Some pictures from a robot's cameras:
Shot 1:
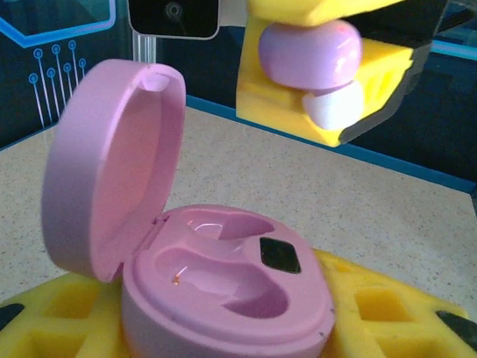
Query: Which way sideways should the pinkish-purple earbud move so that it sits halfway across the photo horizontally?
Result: left
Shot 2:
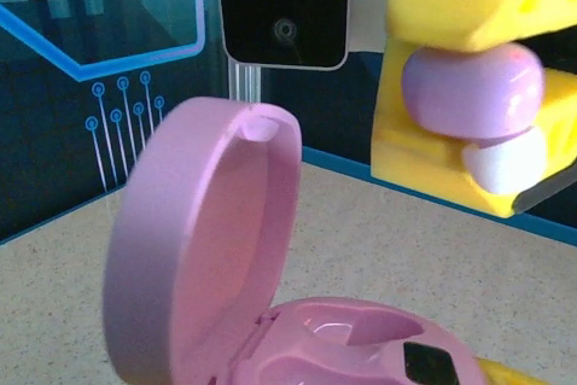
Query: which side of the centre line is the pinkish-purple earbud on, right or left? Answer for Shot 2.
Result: right
